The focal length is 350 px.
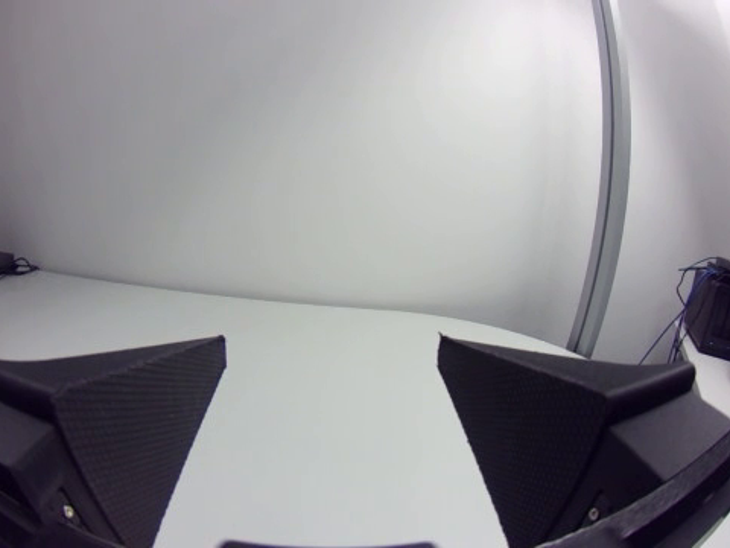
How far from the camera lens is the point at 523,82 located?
70.4cm

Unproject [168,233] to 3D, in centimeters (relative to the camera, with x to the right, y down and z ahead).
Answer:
(-49.1, -9.7, 76.3)

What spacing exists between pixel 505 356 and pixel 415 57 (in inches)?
31.28

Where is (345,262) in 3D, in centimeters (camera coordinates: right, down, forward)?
(-4.4, -2.7, 80.9)

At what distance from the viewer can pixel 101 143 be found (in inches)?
26.67

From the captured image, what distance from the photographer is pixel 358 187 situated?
0.761m

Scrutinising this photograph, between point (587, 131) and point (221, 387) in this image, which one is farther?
point (587, 131)

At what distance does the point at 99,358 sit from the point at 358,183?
736mm

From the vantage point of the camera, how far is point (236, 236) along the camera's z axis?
77.6cm

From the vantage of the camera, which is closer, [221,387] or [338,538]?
[338,538]

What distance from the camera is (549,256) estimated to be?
0.836 meters

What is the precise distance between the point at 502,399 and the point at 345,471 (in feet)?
1.053

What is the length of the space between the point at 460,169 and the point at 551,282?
1.332 ft

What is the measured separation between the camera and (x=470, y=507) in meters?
0.285

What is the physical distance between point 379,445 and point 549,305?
71.6 centimetres

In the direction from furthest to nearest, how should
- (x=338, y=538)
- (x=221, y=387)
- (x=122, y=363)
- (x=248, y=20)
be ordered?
(x=248, y=20), (x=221, y=387), (x=338, y=538), (x=122, y=363)

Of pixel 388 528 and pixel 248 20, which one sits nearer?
pixel 388 528

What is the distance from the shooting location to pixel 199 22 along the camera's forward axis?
0.609 metres

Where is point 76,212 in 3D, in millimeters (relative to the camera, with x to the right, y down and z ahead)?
(-817, -167, 724)

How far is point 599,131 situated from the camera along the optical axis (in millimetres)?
744

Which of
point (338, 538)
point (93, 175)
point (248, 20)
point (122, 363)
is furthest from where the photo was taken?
point (93, 175)

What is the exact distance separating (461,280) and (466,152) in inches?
12.18

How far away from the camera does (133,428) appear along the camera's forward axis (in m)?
0.056
